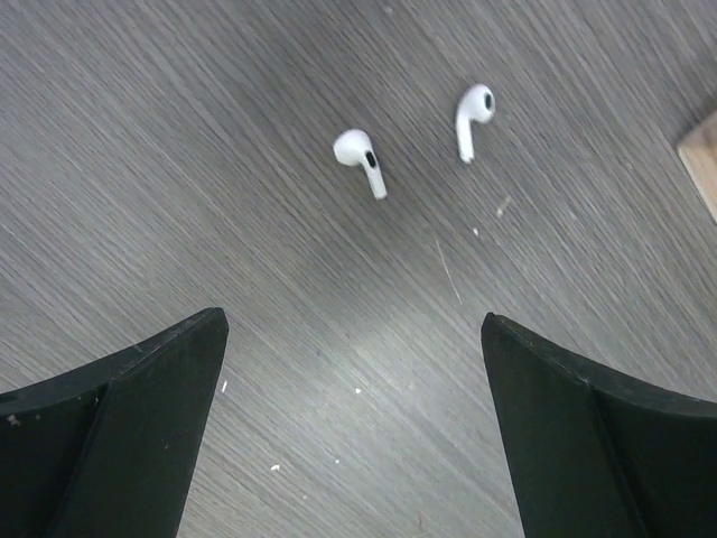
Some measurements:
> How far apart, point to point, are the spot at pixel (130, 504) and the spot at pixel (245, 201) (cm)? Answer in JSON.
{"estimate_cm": 13.8}
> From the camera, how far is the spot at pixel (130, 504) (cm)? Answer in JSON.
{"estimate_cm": 8.8}
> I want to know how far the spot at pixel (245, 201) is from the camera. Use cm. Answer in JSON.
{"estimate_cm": 20.1}
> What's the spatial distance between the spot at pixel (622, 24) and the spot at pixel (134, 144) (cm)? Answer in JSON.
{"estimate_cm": 22.0}
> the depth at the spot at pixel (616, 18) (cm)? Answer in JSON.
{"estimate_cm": 18.9}
